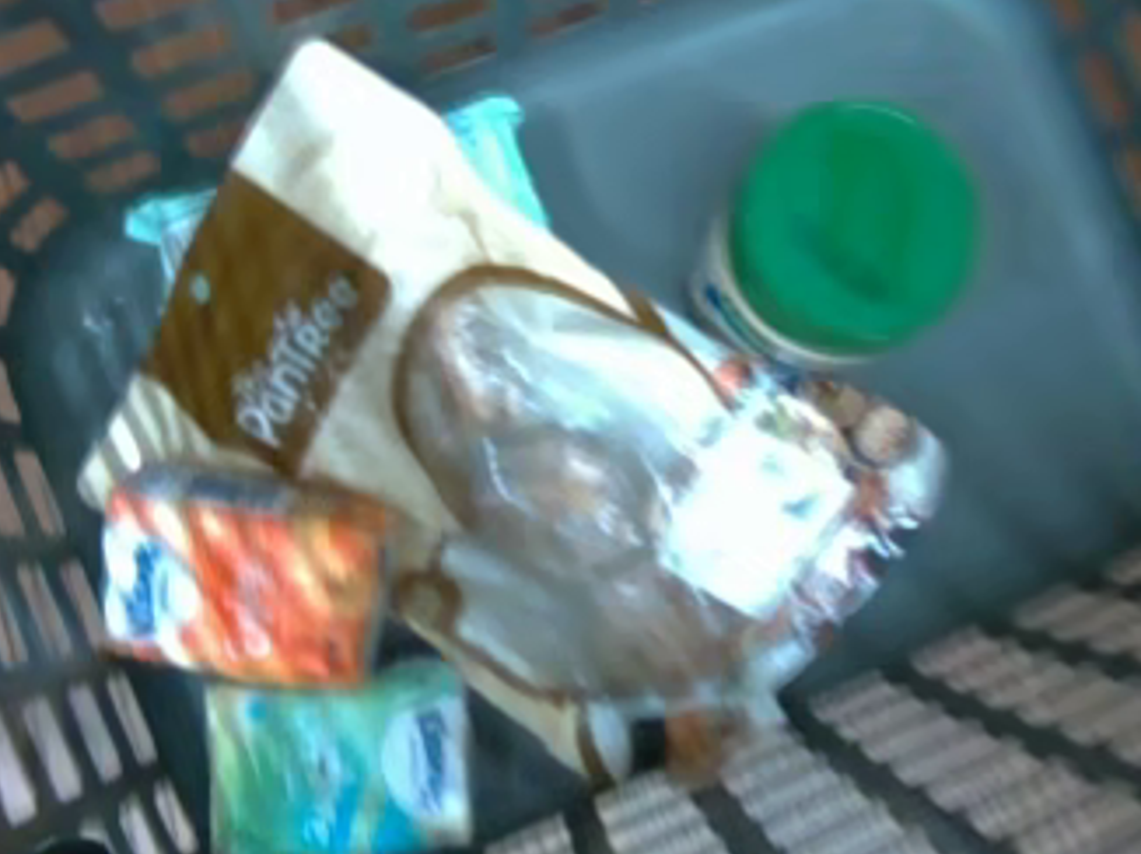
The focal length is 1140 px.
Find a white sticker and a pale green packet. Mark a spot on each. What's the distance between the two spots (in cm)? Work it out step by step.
White sticker: at (761, 505), depth ≈ 34.1 cm
Pale green packet: at (341, 775), depth ≈ 33.3 cm
Offset across the image ≈ 14.7 cm
Depth offset = 34.1 - 33.3 = 0.8 cm
Straight-line distance = √(offset across the image² + depth offset²) = √(14.7² + 0.8²) = 14.7 cm
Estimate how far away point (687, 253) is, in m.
0.385
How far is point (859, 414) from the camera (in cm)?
34.5
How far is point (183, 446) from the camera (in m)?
0.339
